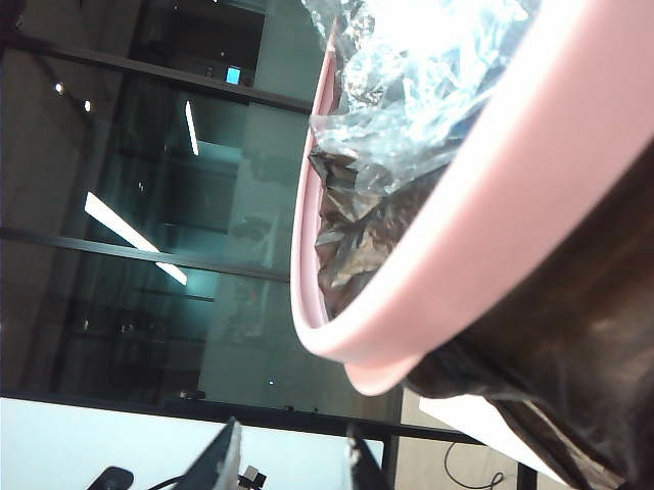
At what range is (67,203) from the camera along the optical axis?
3.050m

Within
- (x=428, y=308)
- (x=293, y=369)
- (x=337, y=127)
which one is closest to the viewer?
(x=428, y=308)

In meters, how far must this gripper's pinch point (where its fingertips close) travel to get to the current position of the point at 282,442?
0.934

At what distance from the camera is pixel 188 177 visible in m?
3.068

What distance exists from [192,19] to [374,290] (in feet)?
11.831

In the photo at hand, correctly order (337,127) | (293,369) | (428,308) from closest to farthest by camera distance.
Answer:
(428,308)
(337,127)
(293,369)

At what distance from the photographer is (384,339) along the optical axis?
0.076m

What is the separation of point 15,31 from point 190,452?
2937mm

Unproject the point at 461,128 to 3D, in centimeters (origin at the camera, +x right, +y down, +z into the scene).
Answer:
(3.0, -2.7, 11.0)

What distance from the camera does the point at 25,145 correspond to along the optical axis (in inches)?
111.92

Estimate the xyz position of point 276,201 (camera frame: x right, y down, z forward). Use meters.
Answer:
(-0.360, -0.267, 2.948)

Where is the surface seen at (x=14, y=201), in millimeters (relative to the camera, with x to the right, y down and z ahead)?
(-1907, -252, 2796)

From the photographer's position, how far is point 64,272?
294.5 cm

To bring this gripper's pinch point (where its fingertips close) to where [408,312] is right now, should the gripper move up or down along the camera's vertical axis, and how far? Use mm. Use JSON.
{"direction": "up", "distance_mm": 27}

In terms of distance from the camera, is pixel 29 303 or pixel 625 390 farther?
pixel 29 303

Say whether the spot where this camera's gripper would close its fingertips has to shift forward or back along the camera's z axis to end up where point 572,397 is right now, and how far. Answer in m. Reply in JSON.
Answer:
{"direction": "back", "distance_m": 0.026}

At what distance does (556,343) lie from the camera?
0.212ft

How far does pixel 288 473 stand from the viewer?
0.951 m

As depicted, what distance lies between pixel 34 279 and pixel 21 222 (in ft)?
1.174

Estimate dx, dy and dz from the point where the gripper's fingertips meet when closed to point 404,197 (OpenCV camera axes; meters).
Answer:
(0.028, -0.050, 0.029)

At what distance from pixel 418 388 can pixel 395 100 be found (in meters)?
0.080

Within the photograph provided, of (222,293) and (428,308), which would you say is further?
(222,293)

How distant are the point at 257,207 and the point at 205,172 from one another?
0.446 m

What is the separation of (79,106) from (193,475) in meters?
3.566

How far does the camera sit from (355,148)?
0.130 metres

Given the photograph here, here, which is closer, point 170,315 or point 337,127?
point 337,127

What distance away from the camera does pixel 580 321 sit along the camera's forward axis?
0.061m
